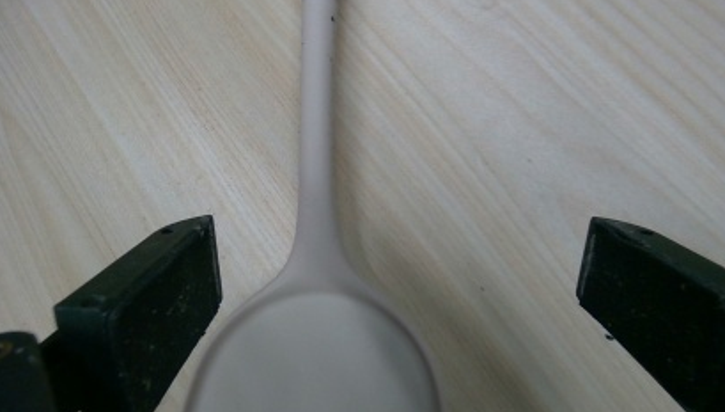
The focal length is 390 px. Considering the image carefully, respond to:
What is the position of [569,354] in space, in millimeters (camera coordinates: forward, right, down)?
(139, 75, 54)

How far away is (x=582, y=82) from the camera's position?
14.9cm

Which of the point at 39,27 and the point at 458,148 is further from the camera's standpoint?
the point at 39,27

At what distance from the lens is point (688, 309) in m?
0.066

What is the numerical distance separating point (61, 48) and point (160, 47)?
0.052 metres

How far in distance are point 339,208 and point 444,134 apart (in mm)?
52

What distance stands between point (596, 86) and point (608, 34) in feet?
0.070

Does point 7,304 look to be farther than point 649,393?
Yes

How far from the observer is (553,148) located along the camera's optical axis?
148 millimetres

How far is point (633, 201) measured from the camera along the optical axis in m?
0.141

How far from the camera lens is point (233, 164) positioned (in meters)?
0.166

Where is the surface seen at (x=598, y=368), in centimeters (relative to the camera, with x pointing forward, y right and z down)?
(13.7, 8.5, 5.8)

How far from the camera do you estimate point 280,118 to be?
165mm

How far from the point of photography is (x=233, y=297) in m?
0.159

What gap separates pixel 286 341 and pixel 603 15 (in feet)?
0.584

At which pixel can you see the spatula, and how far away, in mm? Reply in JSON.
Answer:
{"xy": [318, 260], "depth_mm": 148}

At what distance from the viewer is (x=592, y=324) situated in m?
0.139

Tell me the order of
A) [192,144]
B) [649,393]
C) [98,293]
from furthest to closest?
[192,144] > [649,393] > [98,293]
